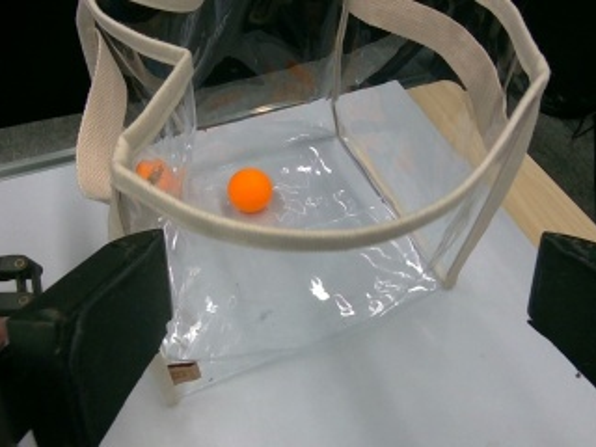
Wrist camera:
Q: When you look at this photo, can you tell me which of the two, the point at (263, 235) or the point at (233, 416), is positioned farther away from the camera that took it? Tell me briefly.
A: Farther: the point at (233, 416)
Q: Could you estimate how far the point at (397, 365) is from the camera? A rough figure will do. Tell me briefly.
A: Looks like 311 mm.
Q: Depth-wise, the point at (230, 166) or the point at (149, 161): which comes first? Tell me briefly.
A: The point at (149, 161) is closest.
Q: Is the point at (494, 297) more distant from the camera than 600 mm? Reply YES or NO.
A: NO
Q: Would the point at (535, 142) be more than 600 mm from the camera in this shot? Reply YES or NO.
A: YES
